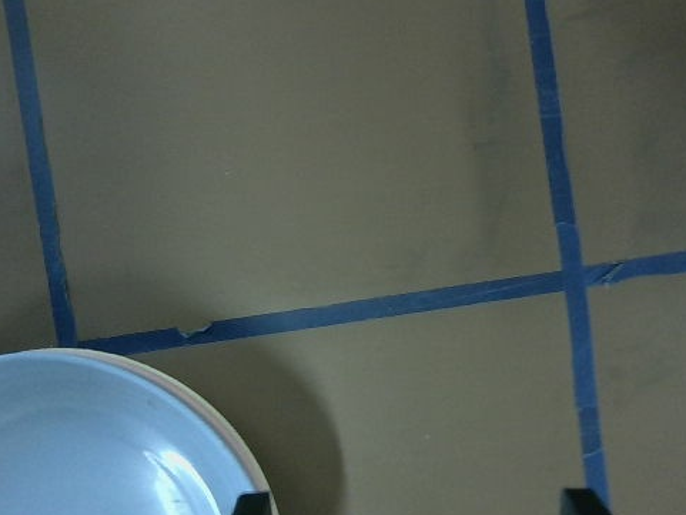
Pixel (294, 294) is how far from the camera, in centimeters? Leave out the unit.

32.0

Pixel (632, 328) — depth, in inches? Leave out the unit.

12.1

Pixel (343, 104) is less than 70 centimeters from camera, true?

yes

